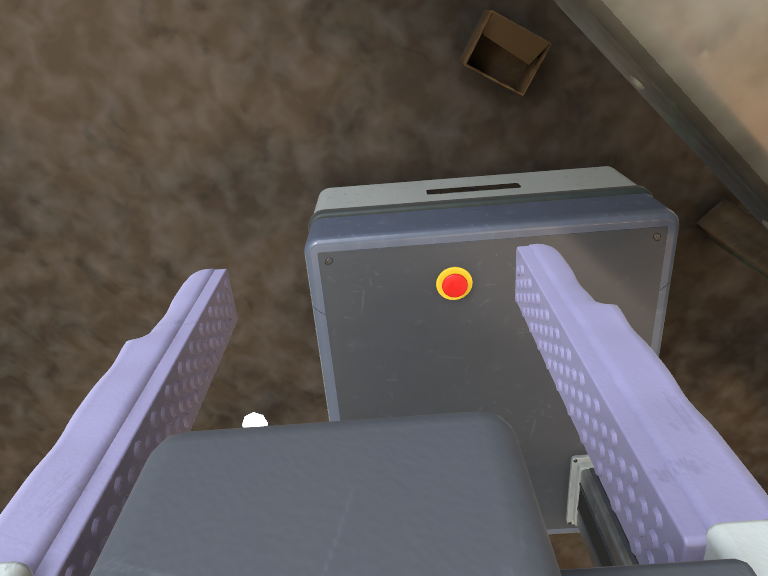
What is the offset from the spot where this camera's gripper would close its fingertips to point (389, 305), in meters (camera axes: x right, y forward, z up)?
(0.010, 0.617, -0.025)

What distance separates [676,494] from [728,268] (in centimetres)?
113.4

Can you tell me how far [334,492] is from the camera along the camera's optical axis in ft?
0.140

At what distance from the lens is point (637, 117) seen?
0.935 m

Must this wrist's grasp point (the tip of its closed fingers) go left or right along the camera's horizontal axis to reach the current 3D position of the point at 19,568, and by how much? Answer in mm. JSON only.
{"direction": "left", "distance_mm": 44}

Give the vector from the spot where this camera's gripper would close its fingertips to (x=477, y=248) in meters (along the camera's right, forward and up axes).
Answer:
(0.123, 0.582, 0.049)

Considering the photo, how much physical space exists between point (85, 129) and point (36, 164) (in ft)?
0.353

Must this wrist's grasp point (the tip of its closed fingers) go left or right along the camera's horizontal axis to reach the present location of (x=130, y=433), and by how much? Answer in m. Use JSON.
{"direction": "left", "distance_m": 0.041}

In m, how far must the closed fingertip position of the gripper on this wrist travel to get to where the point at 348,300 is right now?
0.614

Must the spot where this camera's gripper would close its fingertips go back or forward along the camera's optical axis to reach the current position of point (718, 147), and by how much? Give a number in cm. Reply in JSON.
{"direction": "forward", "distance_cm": 4.3}

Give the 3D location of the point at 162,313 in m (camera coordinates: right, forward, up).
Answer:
(-0.408, 1.081, -0.047)

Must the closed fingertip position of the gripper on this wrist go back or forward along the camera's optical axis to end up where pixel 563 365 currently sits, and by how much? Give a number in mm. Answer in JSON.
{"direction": "back", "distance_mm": 44}

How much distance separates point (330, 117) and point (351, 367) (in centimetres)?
39.7

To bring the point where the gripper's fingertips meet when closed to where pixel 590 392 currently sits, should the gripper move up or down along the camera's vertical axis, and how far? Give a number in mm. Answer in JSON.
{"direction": "down", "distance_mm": 21}

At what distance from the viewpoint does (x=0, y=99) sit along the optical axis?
2.991ft

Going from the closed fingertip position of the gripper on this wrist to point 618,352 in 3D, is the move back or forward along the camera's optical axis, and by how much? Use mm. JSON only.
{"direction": "back", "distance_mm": 57}

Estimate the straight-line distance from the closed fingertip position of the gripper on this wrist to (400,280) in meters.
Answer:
0.601

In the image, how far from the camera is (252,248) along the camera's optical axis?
1026mm

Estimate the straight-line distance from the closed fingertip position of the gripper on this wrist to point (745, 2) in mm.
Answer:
148

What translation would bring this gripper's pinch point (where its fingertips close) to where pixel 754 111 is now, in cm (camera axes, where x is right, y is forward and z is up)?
(12.9, 3.1, 5.9)
